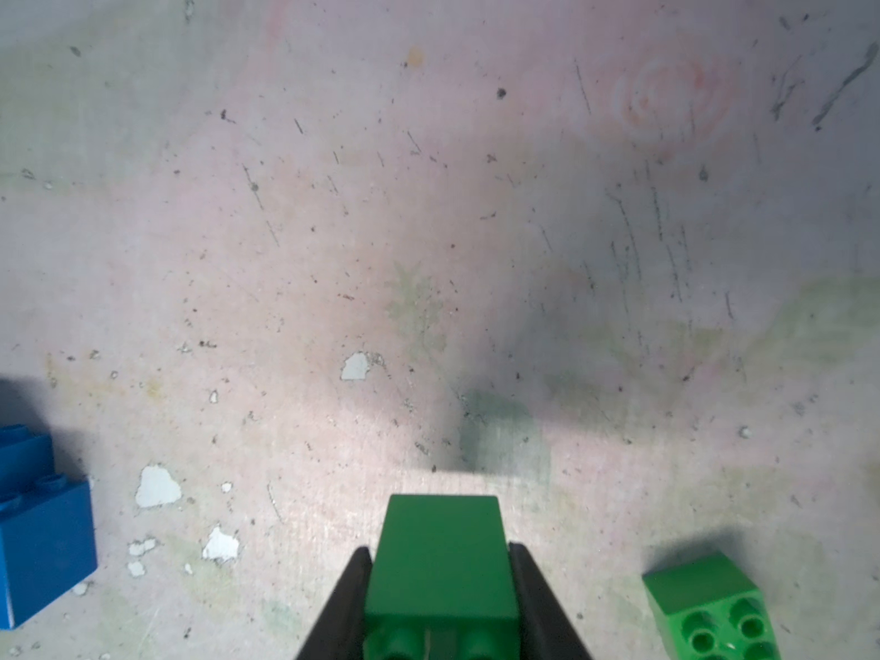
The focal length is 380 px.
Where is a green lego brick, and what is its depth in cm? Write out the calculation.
Position in the image: (443, 605)
Endpoints: (369, 581), (513, 581)
Apparent size = 513 - 369 = 144 px
Physical size ≈ 2.9 cm
Depth = focal length · physical size / apparent size = 380 · 2.9 / 144 = 7.7 cm
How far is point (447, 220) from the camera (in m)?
0.139
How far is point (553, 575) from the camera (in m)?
0.149
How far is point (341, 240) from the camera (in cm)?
14.3
